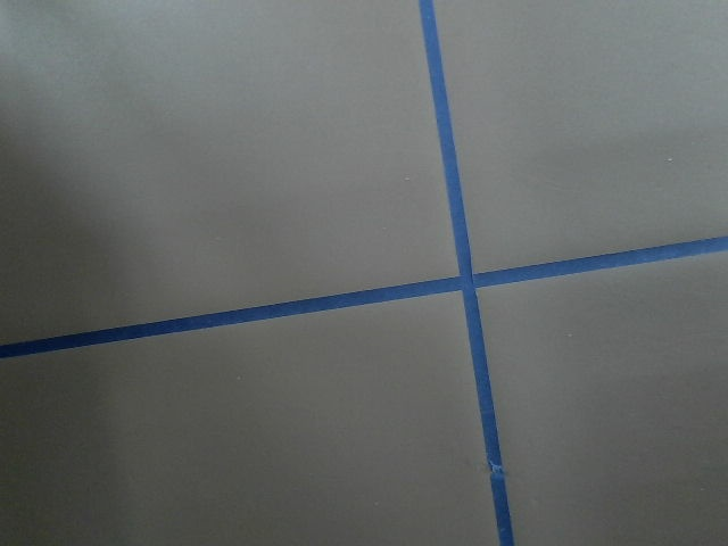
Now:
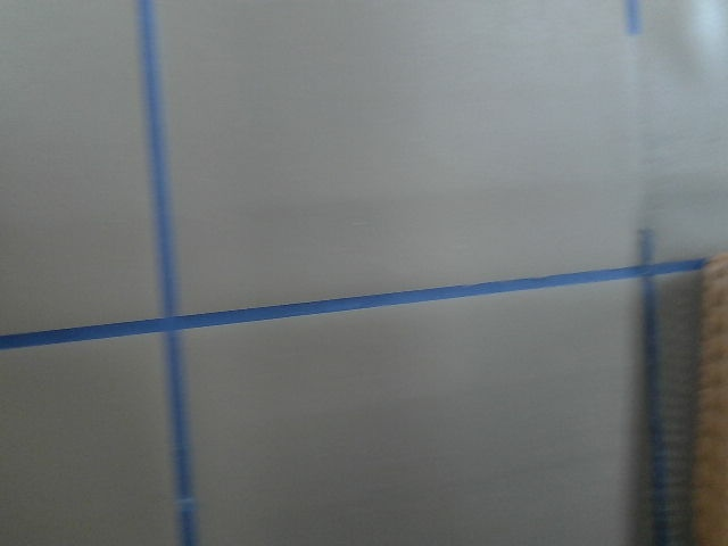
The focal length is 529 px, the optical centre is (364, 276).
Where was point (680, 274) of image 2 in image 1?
out of view
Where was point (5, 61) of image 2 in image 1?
[295, 30]
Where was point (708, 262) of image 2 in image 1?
out of view
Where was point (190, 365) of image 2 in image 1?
[489, 326]
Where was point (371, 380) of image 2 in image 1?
[696, 341]
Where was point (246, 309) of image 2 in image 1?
[545, 264]
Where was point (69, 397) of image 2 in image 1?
[373, 359]
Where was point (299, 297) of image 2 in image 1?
[605, 247]
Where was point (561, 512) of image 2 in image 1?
out of view
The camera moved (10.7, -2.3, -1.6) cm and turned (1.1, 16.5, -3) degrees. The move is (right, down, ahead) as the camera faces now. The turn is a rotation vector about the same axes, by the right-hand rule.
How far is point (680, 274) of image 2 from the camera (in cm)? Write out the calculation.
In image 1: out of view, so can't triangulate
Estimated depth ≈ 47.0 cm
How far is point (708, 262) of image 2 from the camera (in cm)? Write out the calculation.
In image 1: out of view, so can't triangulate
Estimated depth ≈ 47.2 cm
